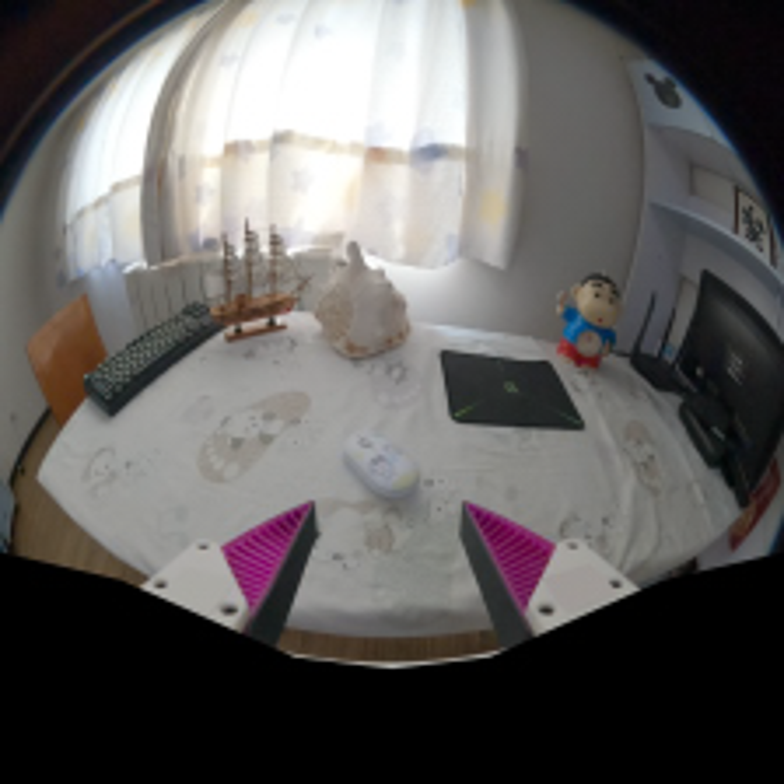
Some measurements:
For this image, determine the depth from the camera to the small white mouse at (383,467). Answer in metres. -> It's 0.331 metres away.
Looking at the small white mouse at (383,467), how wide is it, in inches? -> 1.9 inches
